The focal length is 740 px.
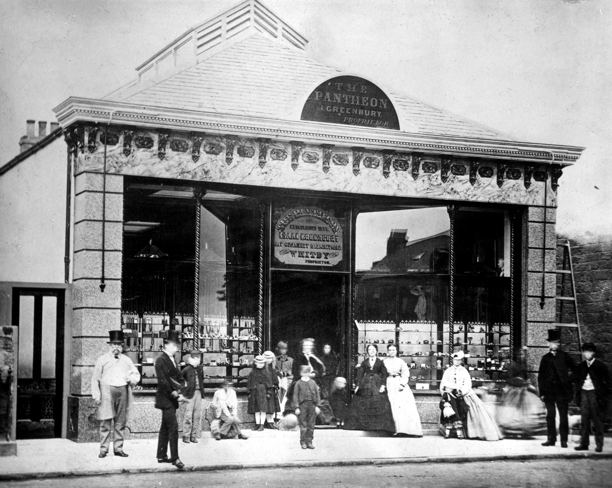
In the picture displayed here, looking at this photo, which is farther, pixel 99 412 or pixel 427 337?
pixel 427 337

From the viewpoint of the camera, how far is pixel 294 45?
41.4ft

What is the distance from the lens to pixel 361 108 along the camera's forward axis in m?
13.1

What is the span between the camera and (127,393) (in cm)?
1090

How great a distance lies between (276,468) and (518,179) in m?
7.16

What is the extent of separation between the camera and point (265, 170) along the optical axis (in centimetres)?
1273

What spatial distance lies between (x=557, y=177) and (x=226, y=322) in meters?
6.88

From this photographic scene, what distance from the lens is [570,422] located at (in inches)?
507

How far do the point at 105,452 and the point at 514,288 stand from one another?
808 cm

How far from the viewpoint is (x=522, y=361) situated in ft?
45.4

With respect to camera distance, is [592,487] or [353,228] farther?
[353,228]

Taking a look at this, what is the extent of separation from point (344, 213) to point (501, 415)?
4.53m

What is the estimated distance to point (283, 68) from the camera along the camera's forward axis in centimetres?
1287

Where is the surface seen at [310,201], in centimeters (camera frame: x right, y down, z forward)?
(8, -77, 1329)

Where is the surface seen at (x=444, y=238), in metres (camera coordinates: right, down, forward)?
(2.63, -0.10, 14.03)

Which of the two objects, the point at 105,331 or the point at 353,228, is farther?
the point at 353,228

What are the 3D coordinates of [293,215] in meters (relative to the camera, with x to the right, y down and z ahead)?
(-0.23, -0.52, 13.27)

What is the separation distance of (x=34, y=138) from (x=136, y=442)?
493cm

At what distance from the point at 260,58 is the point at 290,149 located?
5.45 ft

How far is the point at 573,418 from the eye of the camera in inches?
505

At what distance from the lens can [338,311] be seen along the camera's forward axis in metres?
13.5
